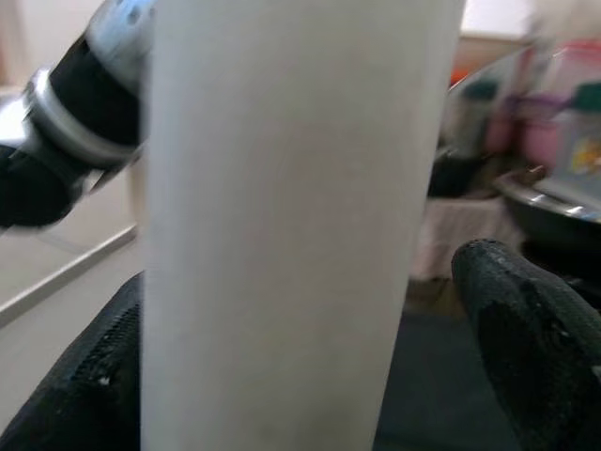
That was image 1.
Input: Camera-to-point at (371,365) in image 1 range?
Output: ~3 in
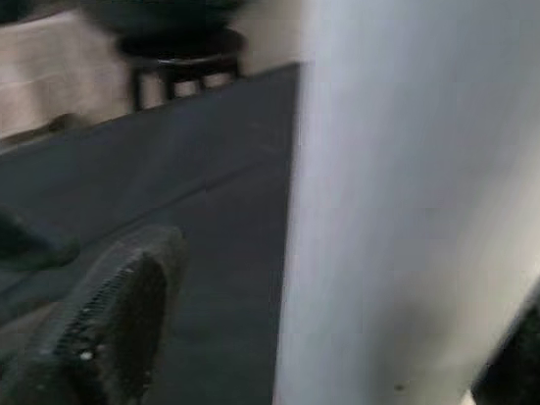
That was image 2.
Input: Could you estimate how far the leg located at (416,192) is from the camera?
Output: ~2 in
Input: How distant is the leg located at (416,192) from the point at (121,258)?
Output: ~2 in
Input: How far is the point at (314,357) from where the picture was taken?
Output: ~3 in
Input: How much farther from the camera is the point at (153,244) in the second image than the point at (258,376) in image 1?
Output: 1 in
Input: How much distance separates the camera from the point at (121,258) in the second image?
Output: ~3 in
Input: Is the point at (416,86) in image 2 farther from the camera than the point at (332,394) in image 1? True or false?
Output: false
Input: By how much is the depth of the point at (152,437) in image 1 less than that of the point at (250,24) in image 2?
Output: 30 in
